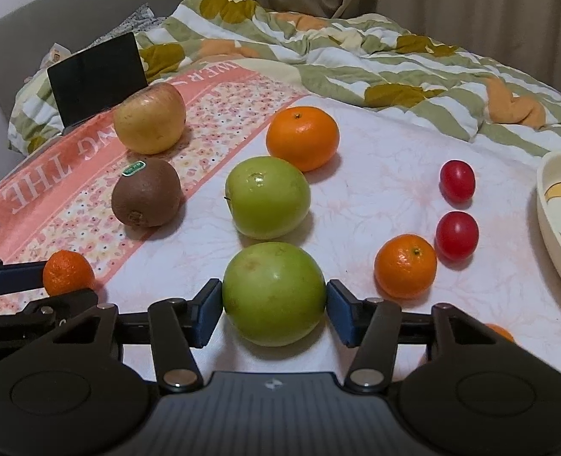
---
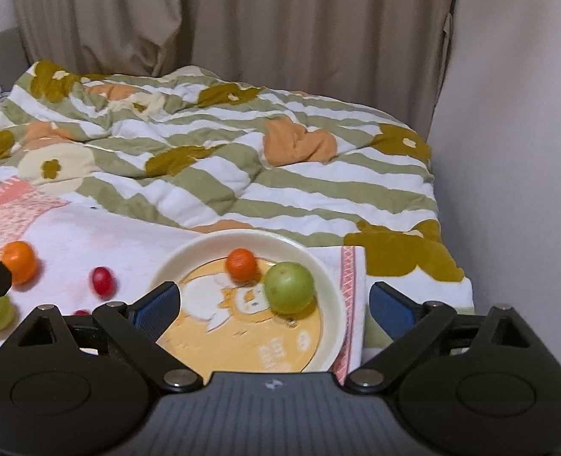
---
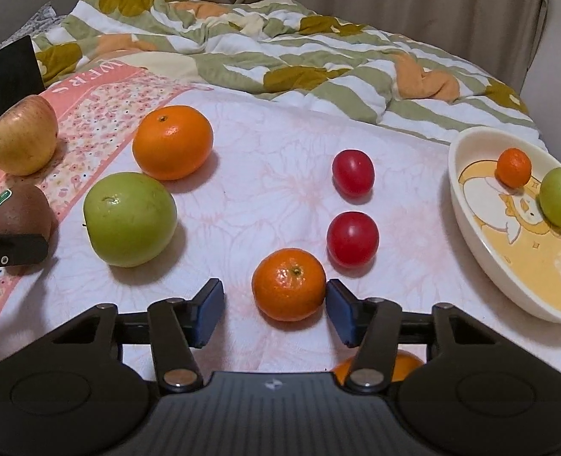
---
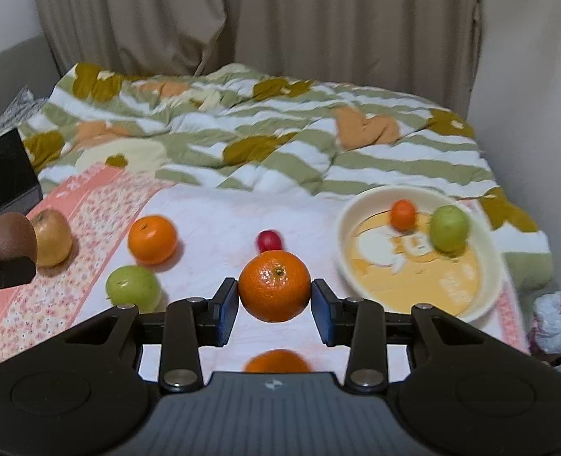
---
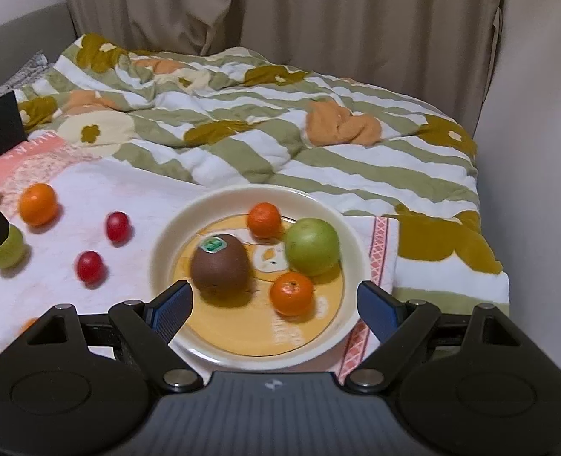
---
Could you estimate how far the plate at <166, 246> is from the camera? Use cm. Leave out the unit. 29.4
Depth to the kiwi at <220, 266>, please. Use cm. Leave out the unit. 25.7
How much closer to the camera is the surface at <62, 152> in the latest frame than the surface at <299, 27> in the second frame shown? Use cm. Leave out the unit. 67.2
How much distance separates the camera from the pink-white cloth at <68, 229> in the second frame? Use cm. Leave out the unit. 38.2
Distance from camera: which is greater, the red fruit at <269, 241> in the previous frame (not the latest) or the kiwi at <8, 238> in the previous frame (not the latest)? red fruit
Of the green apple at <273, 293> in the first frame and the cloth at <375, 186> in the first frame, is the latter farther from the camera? Yes
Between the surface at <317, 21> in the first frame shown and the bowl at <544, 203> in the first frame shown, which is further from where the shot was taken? surface at <317, 21> in the first frame shown
